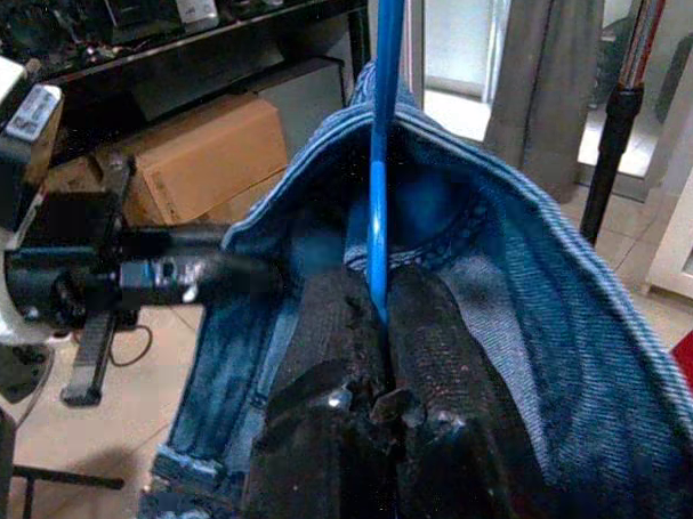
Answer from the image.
[request] Estimate the camera's range to the spot at (104,262). Report lengths in inches. Digits only.
[reply] 7.4
[request] Estimate the camera's range to the spot at (395,411). Report lengths in inches. Digits only.
[reply] 2.4
[request] Estimate the camera's range to the spot at (550,42). Report lengths in inches. Digits only.
[reply] 43.8
[request] Estimate the camera's range to the spot at (121,39). Report lengths in inches. Digits only.
[reply] 40.0
[request] Estimate the camera's range to the spot at (134,283). Report lengths in inches. Digits only.
[reply] 7.5
[request] Estimate the camera's range to the spot at (7,116). Report lengths in inches. Digits only.
[reply] 5.6
[request] distance from the spot at (426,411) to the spot at (104,262) (inches)? Digits only.
[reply] 6.7
